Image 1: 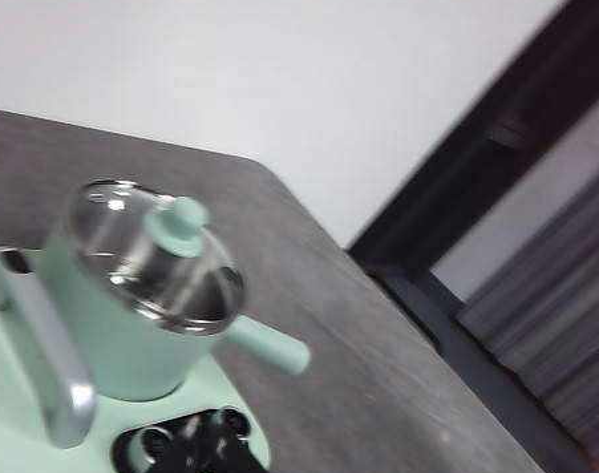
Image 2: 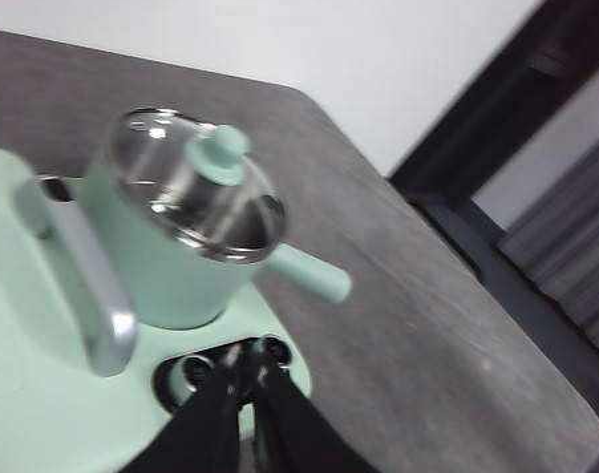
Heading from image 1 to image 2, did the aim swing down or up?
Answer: down
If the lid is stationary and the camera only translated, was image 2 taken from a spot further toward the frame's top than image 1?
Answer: no
